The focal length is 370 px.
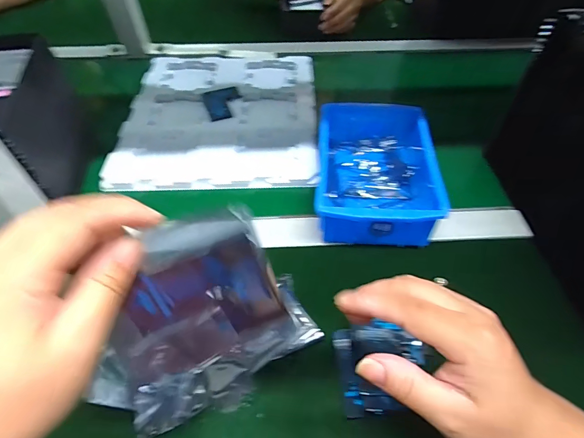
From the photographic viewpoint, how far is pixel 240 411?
0.31 metres

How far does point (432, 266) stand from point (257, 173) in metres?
0.25

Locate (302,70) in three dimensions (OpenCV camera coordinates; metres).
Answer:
(0.020, -0.263, 0.653)

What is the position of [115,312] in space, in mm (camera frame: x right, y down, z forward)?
(-80, 42, 172)

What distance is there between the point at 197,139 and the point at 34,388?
1.415 ft

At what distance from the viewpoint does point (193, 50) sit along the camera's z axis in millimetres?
725

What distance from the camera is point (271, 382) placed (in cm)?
32.8

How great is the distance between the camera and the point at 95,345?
162 mm

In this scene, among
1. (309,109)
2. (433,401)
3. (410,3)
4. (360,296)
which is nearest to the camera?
(433,401)

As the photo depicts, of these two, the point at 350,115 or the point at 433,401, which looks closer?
the point at 433,401

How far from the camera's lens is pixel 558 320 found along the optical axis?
372 mm

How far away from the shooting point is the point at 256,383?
0.33 m

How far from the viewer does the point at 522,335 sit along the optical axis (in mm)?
405

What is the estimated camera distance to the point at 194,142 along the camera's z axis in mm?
534

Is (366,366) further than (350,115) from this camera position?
No

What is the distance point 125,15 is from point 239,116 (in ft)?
1.01

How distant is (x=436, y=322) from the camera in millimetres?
190

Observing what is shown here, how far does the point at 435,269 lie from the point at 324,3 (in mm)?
594

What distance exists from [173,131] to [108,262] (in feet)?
1.35

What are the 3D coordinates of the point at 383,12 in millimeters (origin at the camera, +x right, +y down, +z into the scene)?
(207, -465, 823)

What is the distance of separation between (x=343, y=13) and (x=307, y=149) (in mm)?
386

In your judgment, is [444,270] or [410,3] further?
[410,3]

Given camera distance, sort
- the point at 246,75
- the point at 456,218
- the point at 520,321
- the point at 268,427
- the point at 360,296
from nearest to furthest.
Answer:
1. the point at 360,296
2. the point at 268,427
3. the point at 520,321
4. the point at 456,218
5. the point at 246,75
